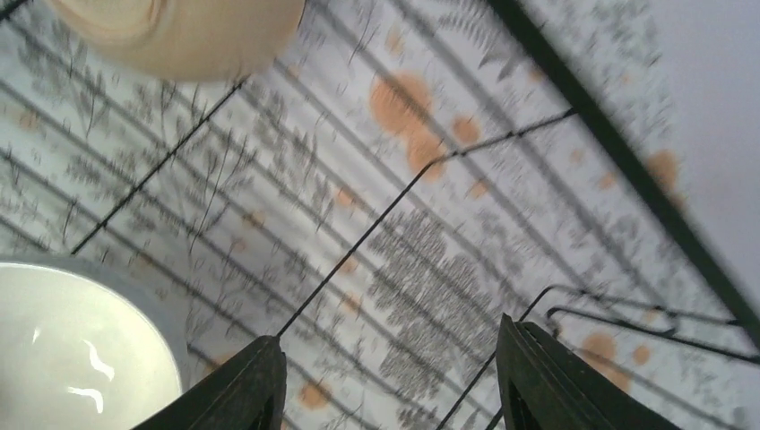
Query: Pushing it toward the image centre, which direction does the dish rack @ (605, 309) go: right or left?
1: right
2: left
Result: 2
Query: A crop window starts centred on the image; to move it farther from the dish rack @ (605, 309), should it slide right or left?
1: left
2: right
Result: 1
Query: Where, left or right, would the white bowl @ (93, 351) be in a top-bottom flipped copy of the picture?
1: right
2: left
Result: 2
